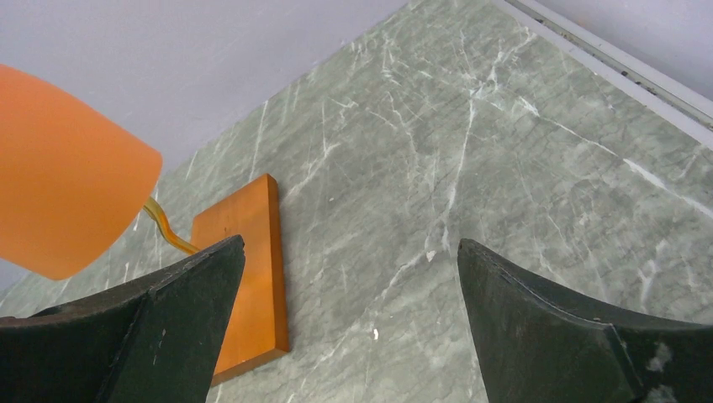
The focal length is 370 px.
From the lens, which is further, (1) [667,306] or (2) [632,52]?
(2) [632,52]

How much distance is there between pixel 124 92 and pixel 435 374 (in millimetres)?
558

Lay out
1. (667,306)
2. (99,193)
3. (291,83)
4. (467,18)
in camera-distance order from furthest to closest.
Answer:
1. (291,83)
2. (467,18)
3. (667,306)
4. (99,193)

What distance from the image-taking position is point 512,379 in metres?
0.10

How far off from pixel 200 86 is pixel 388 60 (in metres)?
0.29

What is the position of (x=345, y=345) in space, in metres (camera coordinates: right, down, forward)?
(-0.014, 0.115, 0.288)

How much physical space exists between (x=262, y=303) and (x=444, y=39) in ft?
1.18

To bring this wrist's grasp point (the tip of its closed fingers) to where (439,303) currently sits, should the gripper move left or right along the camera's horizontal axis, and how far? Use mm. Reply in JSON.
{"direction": "right", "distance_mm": 62}

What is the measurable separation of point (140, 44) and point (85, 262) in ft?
1.41

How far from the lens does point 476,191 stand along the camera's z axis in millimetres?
304

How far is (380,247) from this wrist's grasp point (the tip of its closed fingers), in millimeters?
175

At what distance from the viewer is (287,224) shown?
1.308 feet

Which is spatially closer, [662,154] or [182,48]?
[662,154]

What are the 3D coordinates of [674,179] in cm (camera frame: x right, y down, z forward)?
(20.4, -1.3, 23.6)

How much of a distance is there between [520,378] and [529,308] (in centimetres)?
1.9

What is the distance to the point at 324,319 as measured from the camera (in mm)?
311

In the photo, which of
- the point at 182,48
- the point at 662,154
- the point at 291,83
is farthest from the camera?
the point at 291,83

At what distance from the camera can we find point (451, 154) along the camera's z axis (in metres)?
0.34

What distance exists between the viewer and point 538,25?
0.38 meters

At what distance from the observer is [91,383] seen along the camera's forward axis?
0.07 meters

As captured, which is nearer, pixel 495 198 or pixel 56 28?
pixel 495 198

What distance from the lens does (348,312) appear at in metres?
0.30

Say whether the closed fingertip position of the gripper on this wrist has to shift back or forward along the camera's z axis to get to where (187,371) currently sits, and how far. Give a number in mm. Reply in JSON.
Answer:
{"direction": "back", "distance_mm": 46}

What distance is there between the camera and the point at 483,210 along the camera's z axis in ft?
0.95

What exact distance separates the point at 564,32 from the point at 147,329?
0.43 meters

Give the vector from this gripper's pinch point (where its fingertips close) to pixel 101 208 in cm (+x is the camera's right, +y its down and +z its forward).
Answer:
(-11.7, -1.5, 2.0)

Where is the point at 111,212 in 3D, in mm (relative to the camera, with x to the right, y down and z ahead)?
(-120, 6, 172)
